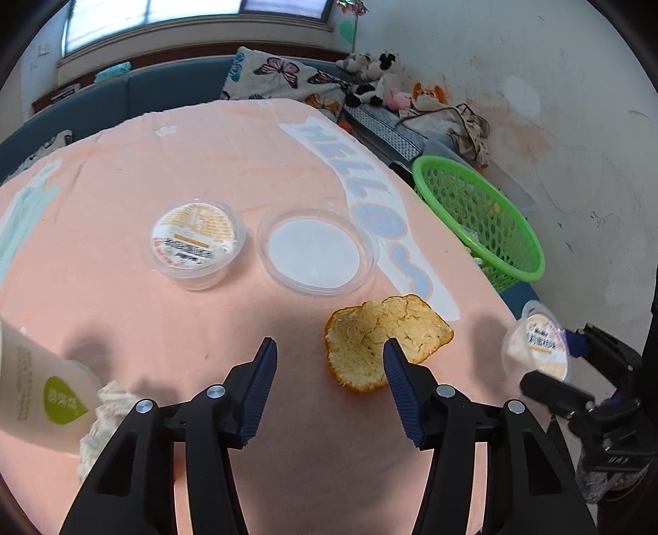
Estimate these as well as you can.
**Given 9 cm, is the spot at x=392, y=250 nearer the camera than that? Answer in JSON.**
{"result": false}

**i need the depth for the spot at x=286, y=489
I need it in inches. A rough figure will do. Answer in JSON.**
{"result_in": 4}

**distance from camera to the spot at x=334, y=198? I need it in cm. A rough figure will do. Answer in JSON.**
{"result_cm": 25}

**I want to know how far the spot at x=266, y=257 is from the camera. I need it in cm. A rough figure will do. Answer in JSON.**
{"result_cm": 19}

